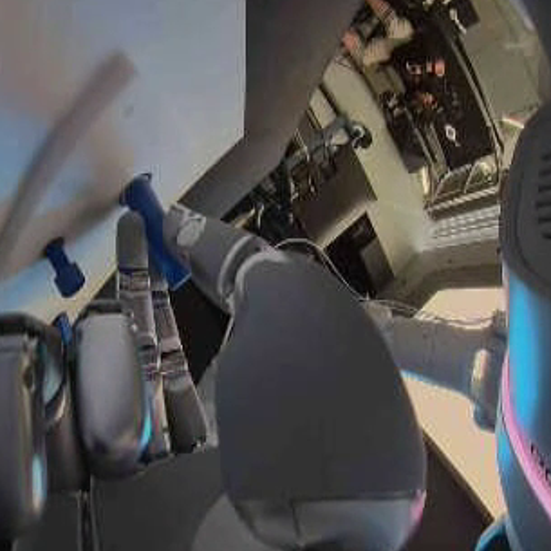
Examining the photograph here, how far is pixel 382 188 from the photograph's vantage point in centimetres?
281.6

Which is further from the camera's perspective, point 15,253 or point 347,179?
point 347,179

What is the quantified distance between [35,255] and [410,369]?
1.693 feet

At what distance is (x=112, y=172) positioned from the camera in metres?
0.09

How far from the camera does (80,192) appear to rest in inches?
2.92

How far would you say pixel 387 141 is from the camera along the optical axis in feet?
8.71

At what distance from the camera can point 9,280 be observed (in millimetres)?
60

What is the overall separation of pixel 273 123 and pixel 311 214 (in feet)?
4.15

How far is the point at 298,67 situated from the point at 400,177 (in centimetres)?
310.3

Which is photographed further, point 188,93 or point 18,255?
point 188,93

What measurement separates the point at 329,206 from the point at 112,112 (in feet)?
4.87

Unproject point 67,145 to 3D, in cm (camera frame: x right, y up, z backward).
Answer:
(-6.2, 3.6, -5.4)

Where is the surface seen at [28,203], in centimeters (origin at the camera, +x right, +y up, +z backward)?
(-7.8, 2.2, -5.0)

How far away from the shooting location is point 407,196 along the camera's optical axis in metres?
2.81

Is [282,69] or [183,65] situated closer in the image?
[183,65]

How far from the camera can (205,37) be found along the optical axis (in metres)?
0.07

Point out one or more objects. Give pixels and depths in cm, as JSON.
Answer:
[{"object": "blue peg", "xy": [143, 203], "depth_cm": 11.1}]

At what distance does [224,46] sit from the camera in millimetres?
87
